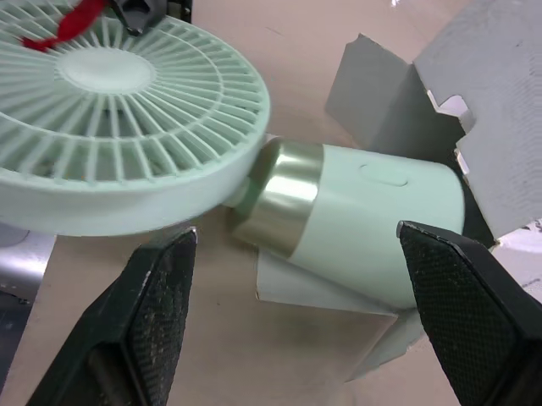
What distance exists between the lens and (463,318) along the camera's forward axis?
0.070 m

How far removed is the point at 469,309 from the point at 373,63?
0.227 meters

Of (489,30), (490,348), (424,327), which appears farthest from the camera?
(489,30)

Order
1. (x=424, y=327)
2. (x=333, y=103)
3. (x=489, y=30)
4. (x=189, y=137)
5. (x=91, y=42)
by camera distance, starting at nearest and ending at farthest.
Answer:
(x=424, y=327), (x=189, y=137), (x=91, y=42), (x=489, y=30), (x=333, y=103)

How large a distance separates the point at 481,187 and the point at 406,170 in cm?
3.4

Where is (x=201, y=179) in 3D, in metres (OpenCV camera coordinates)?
(-0.025, -0.009, 0.114)

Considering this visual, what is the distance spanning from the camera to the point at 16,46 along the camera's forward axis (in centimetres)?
12.6

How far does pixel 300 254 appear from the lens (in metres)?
0.164

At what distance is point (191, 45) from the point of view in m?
0.165

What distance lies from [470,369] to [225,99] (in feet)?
0.422

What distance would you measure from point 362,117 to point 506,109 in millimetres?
136

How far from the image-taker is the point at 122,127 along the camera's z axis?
121 mm

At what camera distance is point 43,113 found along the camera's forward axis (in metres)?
0.111

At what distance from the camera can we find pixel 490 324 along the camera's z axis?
62mm

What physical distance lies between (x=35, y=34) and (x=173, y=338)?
13.8 cm

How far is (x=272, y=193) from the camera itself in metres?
0.151

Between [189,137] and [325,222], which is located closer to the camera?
[189,137]

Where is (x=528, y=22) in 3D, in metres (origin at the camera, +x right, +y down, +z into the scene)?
(0.123, -0.088, 0.160)

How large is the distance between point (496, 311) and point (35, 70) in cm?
15.9

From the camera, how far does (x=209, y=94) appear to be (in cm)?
14.7

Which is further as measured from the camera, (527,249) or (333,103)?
(333,103)

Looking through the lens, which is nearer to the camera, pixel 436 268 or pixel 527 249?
pixel 436 268

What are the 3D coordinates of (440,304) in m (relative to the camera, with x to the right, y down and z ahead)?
(0.040, 0.024, 0.079)
